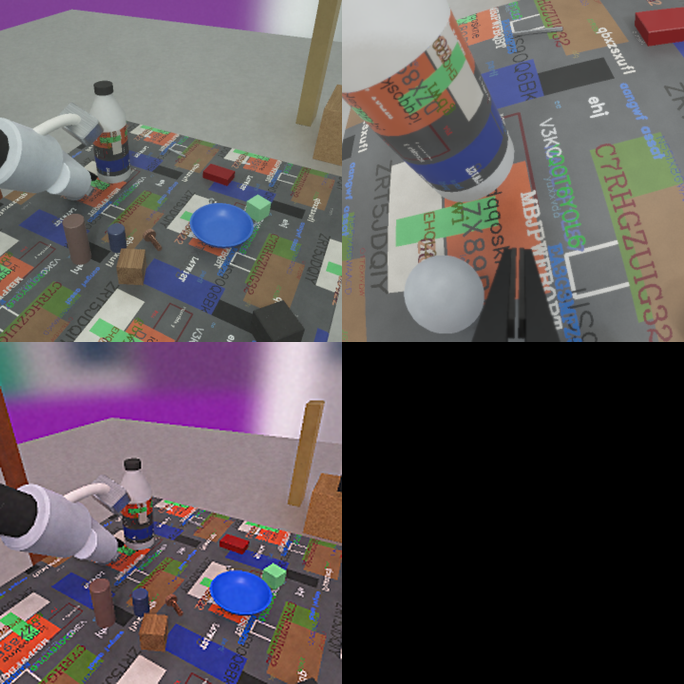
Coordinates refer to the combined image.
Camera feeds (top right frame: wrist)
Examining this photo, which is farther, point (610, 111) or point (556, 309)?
point (610, 111)

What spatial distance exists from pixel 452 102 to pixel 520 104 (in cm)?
9.6

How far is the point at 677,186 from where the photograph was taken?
6.17 inches

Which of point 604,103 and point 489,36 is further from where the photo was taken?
point 489,36

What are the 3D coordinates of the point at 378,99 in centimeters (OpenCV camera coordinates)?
(-5.1, -2.7, 10.6)

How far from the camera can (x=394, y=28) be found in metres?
0.088

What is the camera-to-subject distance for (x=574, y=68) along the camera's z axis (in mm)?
219

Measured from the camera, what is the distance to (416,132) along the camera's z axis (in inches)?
4.96

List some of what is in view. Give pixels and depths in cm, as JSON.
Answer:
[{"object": "bottle", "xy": [412, 87], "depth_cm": 10.8}, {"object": "ball", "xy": [444, 294], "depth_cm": 12.4}, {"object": "block", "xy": [667, 26], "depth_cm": 19.9}]

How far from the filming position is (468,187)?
0.173 m

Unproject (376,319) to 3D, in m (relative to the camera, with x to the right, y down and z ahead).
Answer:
(-0.086, 0.092, 0.164)

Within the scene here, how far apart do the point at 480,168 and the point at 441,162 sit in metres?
0.025

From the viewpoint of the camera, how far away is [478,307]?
13.4 centimetres

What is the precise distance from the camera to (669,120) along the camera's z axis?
0.583 ft

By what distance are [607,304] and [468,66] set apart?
130mm

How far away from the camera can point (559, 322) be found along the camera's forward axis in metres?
0.140

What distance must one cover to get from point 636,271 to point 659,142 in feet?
0.262
